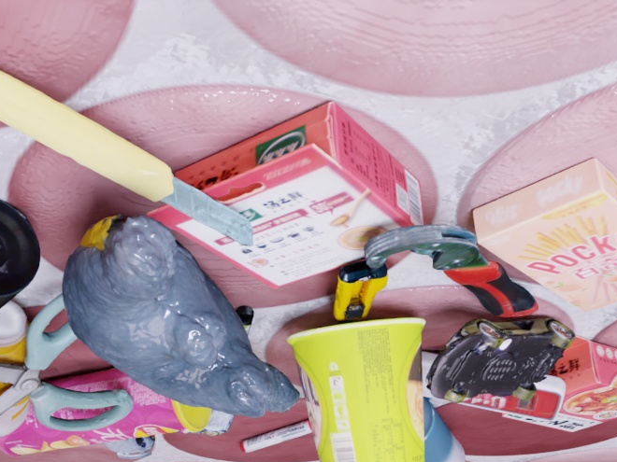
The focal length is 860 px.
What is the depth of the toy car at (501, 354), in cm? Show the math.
Opposite edges: (428, 387), (574, 333)
True size ~ 12.4 cm
Apparent size = sqrt((574 - 428)**2 + (387 - 333)**2) = 156 px
Depth = focal length * true size / apparent size = 860 * 12.4 / 156 = 68.4 cm
